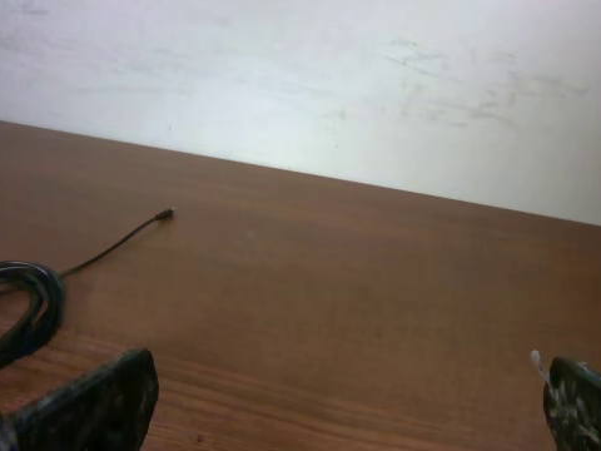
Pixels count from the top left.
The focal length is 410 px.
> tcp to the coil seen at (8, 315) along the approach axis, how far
18.1 cm
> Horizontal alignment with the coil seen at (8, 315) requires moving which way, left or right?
Left
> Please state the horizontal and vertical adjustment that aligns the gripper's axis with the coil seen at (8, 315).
Left 27.0 cm; down 12.3 cm
